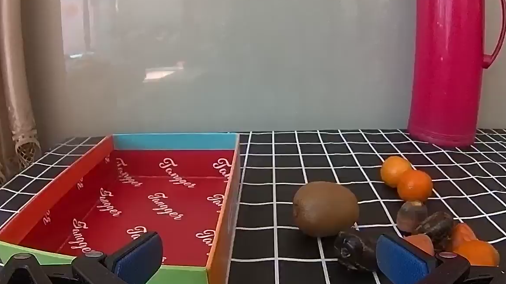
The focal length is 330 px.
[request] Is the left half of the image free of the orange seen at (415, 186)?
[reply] Yes
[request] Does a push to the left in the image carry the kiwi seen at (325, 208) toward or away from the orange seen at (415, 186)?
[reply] Away from
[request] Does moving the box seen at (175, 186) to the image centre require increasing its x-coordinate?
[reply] Yes
